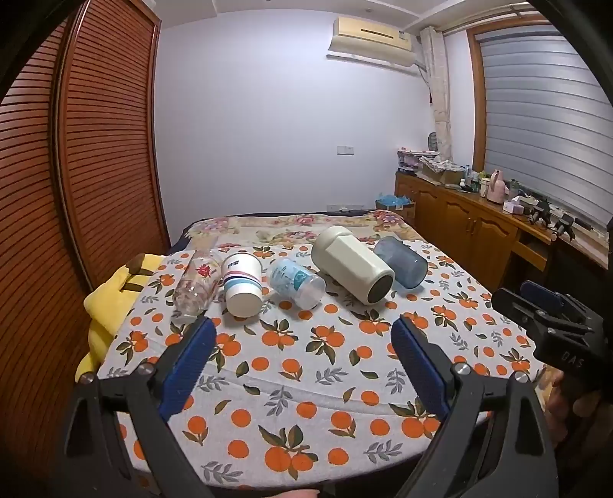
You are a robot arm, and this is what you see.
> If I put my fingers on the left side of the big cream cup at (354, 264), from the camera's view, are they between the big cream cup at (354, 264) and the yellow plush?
yes
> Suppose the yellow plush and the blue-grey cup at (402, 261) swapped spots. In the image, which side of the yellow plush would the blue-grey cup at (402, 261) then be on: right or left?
left
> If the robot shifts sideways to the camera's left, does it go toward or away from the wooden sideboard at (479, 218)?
away from
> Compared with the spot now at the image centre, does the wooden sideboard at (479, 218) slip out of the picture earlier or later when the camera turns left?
earlier
